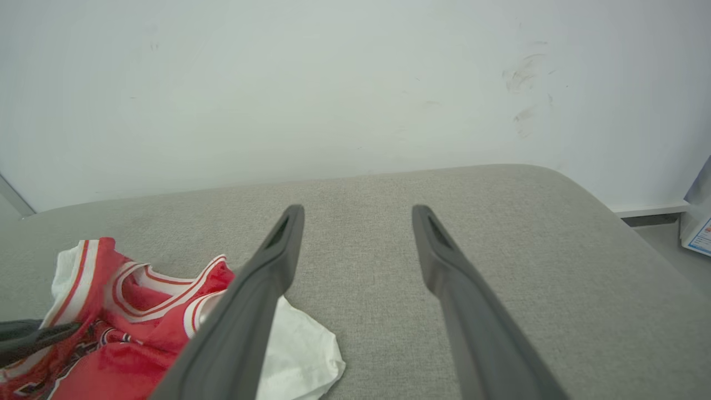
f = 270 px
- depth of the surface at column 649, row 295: 24.4 cm
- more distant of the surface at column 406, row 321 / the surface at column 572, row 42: The surface at column 572, row 42
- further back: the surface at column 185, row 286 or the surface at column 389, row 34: The surface at column 389, row 34
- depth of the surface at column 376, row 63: 54.3 cm
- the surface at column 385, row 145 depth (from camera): 63.8 cm
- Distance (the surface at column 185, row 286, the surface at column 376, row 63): 50.2 cm
